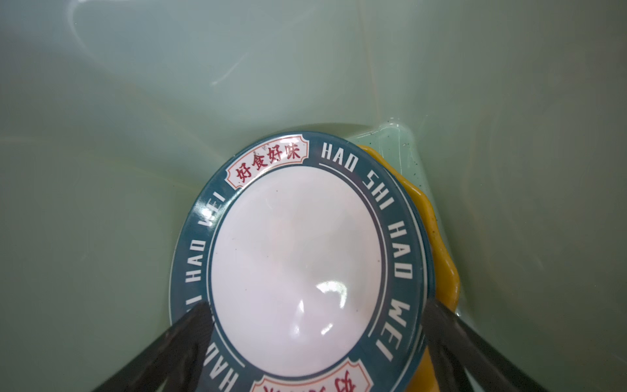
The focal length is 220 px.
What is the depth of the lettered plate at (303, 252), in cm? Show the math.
Actual size ≈ 18.2 cm
Edge pixels: (172, 261), (432, 261)
Size in the image = 432 - 172 = 260 px
Distance = focal length × actual size / size in the image = 220 × 18.2 / 260 = 15.4 cm
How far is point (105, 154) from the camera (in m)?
0.147
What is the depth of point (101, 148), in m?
0.145
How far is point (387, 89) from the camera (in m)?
0.161
